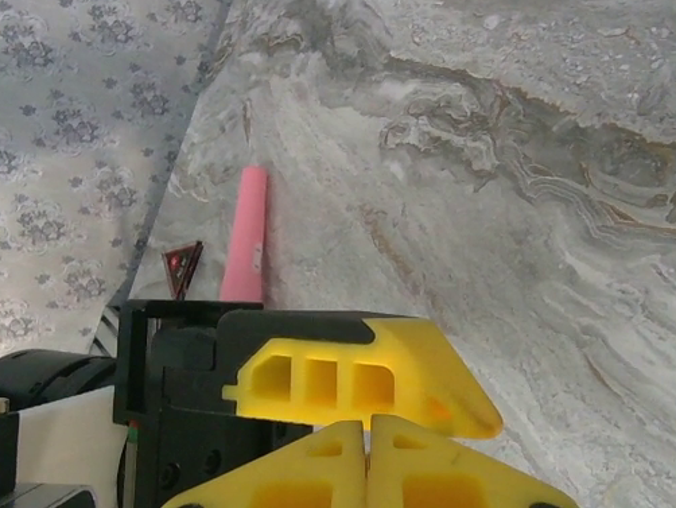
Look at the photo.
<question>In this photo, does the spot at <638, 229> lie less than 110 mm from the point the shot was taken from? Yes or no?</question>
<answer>No.</answer>
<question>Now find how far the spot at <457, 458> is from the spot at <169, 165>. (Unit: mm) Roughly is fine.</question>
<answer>~643 mm.</answer>
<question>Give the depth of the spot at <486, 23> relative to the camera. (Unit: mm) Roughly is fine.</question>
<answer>~343 mm.</answer>
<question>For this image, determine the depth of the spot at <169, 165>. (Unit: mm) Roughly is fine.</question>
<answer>~660 mm.</answer>
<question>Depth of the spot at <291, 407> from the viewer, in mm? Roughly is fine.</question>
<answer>~126 mm.</answer>
